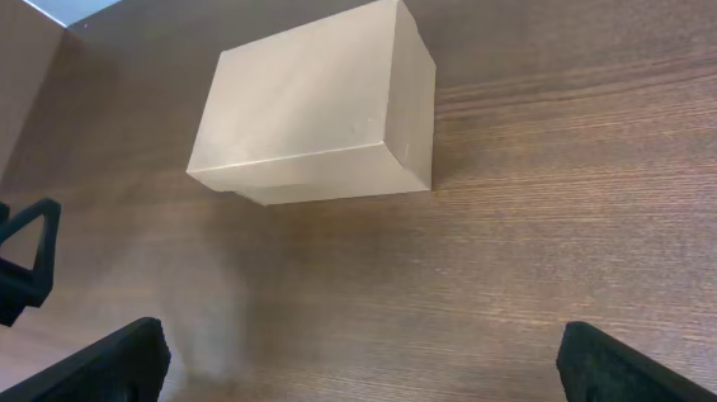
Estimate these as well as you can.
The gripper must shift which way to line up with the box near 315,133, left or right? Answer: left
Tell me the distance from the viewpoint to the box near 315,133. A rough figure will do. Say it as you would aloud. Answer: thirty-one centimetres
